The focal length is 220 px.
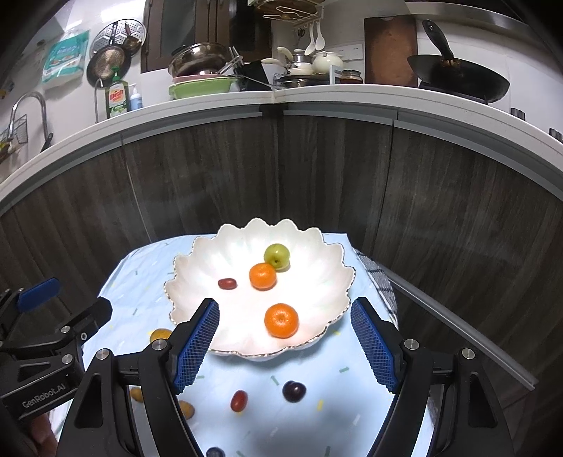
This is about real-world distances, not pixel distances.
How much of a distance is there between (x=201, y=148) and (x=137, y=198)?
21.3cm

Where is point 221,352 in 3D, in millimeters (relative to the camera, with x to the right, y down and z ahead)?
(-68, 121, 208)

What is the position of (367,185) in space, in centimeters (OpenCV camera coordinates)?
(17.6, -11.8, 42.4)

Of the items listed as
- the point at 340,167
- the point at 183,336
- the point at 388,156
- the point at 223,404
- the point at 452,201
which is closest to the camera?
the point at 183,336

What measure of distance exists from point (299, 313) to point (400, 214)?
270 millimetres

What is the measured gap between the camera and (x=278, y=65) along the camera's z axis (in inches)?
33.61

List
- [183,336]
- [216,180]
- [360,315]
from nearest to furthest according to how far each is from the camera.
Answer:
[183,336], [360,315], [216,180]

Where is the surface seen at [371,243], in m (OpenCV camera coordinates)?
(0.202, 0.005, 0.475)

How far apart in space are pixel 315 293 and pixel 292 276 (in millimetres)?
58

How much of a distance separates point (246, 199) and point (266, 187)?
0.257ft

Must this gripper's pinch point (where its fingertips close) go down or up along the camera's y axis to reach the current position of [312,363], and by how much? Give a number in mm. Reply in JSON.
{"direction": "down", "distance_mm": 123}

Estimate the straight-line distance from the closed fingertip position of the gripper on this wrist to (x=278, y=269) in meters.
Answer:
0.253

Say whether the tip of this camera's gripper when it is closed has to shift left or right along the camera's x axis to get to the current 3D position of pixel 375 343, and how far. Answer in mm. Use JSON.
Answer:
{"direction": "right", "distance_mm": 38}

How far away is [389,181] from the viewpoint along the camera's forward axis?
377mm

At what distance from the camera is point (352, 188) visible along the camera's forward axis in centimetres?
46.3

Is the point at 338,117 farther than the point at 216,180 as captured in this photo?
No

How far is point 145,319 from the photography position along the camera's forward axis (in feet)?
0.981

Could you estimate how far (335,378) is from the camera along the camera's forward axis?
22.9cm

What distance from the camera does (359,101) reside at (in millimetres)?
330

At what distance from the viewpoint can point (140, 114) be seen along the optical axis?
0.345 metres

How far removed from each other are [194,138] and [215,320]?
0.518 m

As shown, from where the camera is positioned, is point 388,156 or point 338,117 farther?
point 338,117

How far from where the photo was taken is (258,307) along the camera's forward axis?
0.326m

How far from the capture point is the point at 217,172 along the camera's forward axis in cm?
56.2

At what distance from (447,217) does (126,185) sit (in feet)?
2.269

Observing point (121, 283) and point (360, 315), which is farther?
point (121, 283)

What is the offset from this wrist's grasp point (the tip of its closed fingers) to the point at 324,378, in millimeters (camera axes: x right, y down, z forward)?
(50, 136, 101)
